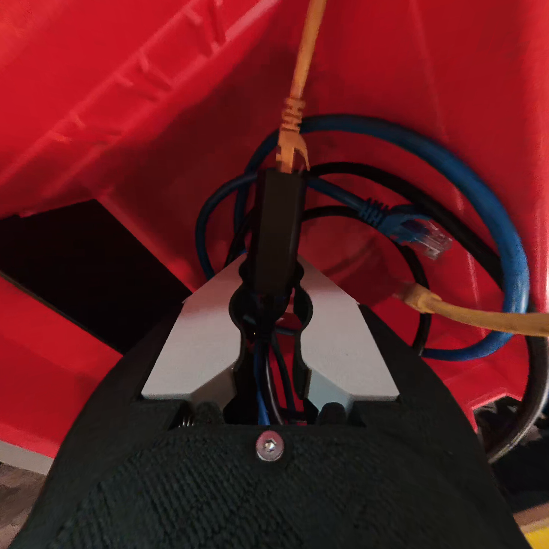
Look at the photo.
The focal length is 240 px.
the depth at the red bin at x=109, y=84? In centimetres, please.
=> About 6.2 centimetres from the camera.
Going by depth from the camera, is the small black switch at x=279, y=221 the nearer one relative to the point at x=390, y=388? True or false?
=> false
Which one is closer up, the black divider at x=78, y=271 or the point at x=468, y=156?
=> That's the point at x=468, y=156.
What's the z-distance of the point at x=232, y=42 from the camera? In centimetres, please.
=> Depth: 8.2 centimetres.
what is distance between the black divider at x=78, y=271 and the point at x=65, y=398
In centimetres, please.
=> About 15.1 centimetres apart.
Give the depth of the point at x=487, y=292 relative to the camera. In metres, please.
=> 0.111 metres from the camera.
